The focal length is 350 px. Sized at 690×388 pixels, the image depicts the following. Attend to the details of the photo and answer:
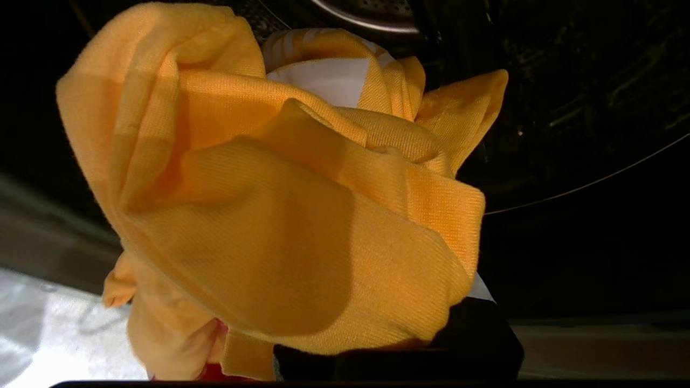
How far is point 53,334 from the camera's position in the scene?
49.0 centimetres

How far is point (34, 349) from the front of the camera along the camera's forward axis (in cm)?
47.7

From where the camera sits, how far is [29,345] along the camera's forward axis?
1.569 ft

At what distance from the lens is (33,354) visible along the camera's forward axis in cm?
47.3

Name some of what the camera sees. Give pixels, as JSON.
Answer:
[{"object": "yellow shirt", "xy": [281, 215]}]

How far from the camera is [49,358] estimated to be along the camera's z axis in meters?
0.479
